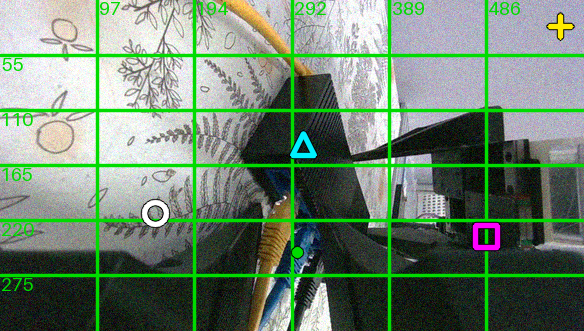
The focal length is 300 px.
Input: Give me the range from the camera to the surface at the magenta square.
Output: 19.4 centimetres.
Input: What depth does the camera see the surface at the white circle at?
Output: 10.0 centimetres.
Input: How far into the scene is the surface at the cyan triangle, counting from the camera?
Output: 13.8 centimetres.
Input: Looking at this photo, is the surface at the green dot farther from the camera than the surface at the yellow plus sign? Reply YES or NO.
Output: NO.
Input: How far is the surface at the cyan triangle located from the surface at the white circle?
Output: 6.9 centimetres.
